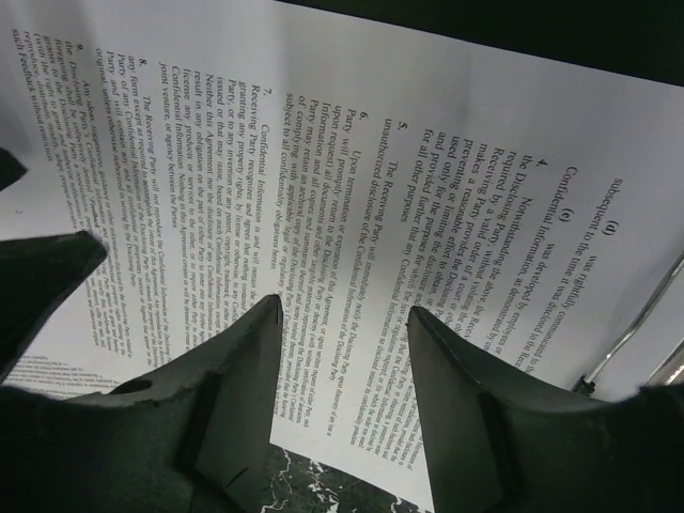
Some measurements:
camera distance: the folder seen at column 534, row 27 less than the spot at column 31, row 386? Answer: yep
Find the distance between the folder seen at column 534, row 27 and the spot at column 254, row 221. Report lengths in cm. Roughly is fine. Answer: Estimated: 11 centimeters.
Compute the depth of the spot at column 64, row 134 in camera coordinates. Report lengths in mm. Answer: That's 175 millimeters.
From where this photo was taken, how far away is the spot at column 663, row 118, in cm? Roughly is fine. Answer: Close to 11 centimeters.
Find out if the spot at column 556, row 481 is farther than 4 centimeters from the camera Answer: yep
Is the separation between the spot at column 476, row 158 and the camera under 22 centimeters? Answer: yep
